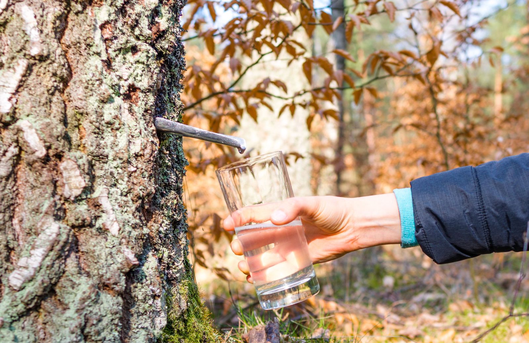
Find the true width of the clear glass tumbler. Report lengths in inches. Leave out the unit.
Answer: 2.3
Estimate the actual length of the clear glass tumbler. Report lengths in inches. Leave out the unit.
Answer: 5.6
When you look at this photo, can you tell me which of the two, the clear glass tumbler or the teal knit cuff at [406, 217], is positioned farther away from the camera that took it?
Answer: teal knit cuff
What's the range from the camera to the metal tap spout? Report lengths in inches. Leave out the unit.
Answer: 16.6
